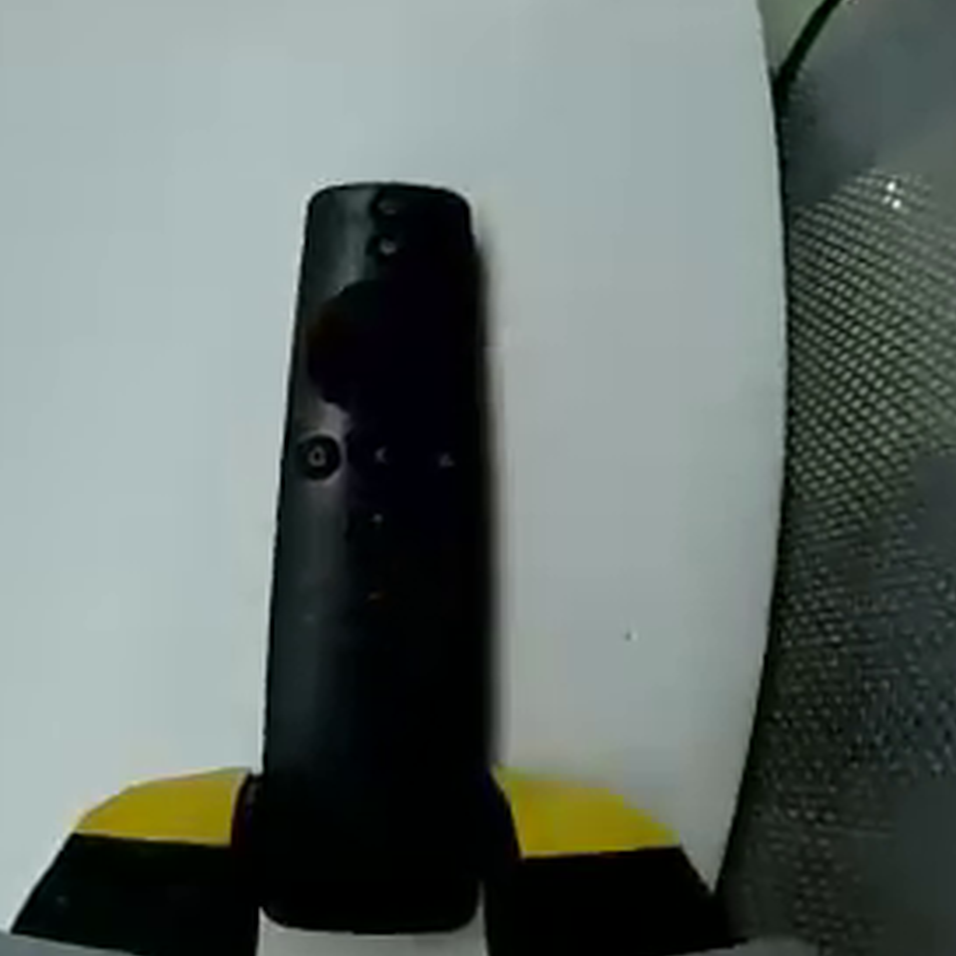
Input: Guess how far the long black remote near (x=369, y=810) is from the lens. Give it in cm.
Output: It's roughly 10.3cm from the lens.
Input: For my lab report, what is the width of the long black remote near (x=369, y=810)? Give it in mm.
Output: About 37mm, judging by the image.
